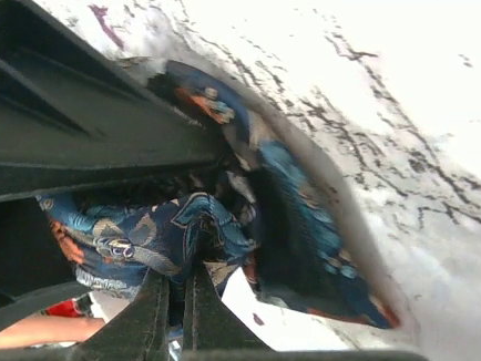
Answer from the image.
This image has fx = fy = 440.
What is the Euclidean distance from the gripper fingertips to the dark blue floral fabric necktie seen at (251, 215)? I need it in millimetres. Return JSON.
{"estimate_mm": 34}

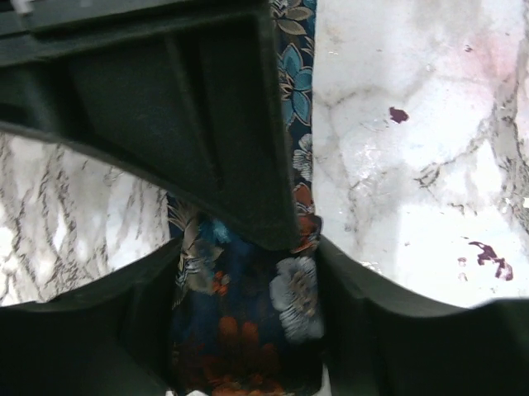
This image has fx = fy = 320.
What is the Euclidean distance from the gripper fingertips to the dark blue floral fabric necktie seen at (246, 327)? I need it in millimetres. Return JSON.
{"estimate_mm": 49}

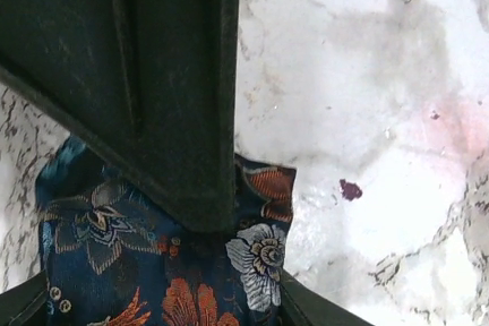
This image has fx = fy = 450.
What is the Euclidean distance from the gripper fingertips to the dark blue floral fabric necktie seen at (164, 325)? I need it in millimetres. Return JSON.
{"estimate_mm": 50}

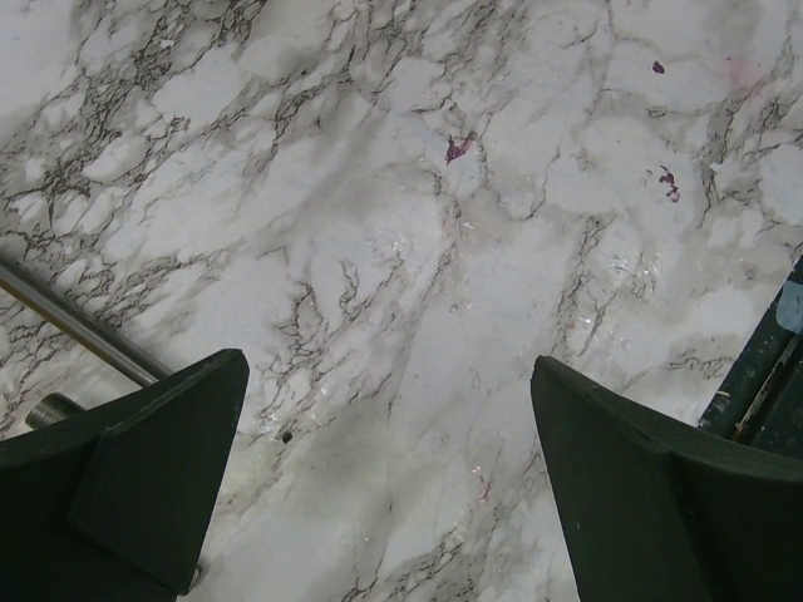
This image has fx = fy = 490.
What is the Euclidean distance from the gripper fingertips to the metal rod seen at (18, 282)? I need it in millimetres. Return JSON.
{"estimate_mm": 224}

